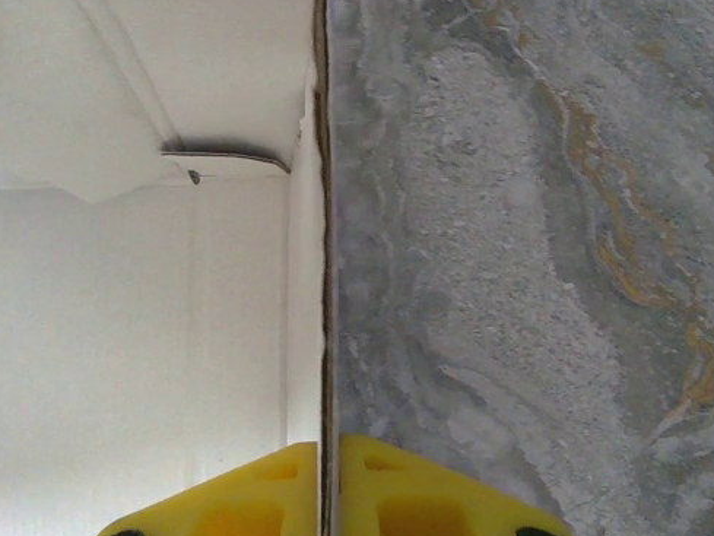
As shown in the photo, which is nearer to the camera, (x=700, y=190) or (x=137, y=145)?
(x=137, y=145)

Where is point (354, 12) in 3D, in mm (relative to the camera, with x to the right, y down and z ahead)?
(-1, -105, 231)

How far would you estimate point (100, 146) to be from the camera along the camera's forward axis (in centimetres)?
17.0

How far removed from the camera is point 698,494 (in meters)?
0.213

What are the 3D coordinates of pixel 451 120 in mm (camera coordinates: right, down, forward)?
(37, -58, 226)

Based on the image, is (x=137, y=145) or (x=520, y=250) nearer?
(x=137, y=145)

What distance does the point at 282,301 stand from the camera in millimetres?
223

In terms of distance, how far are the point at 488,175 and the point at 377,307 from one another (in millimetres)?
67

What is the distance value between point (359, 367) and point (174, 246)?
0.087m

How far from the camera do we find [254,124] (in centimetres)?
17.5

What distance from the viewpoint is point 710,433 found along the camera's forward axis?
214mm

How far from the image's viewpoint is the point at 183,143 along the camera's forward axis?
7.28 inches

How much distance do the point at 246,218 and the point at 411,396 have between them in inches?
3.71

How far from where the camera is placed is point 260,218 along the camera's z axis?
22.4cm

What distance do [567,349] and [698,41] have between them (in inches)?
5.08

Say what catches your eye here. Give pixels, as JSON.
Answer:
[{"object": "standing wall", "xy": [319, 193]}]

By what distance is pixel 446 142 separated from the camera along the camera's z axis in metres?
0.226

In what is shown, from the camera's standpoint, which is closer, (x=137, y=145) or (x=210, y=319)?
(x=137, y=145)
